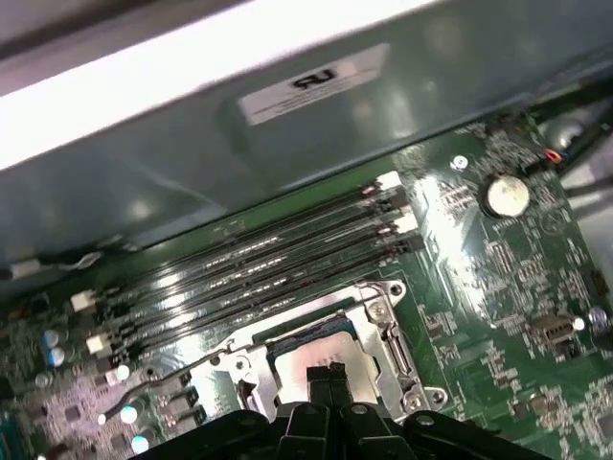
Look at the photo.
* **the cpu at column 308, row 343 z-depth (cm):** 17.7
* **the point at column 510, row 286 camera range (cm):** 18.5
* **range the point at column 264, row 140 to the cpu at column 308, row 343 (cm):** 10.8
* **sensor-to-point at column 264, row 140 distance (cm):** 10.1
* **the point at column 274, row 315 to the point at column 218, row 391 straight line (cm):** 4.6
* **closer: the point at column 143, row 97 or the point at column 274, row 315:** point at column 143, row 97
